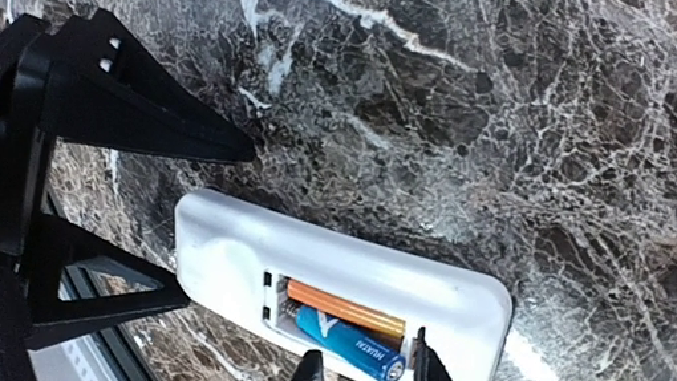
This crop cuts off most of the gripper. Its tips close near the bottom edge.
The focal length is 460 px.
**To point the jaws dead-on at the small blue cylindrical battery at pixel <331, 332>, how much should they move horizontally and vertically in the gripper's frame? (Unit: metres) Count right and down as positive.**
-0.012, 0.025

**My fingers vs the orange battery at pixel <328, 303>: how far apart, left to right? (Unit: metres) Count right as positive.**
-0.013

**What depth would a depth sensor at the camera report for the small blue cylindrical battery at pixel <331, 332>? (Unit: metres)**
0.134

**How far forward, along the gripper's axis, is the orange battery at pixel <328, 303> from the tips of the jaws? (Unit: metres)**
0.038

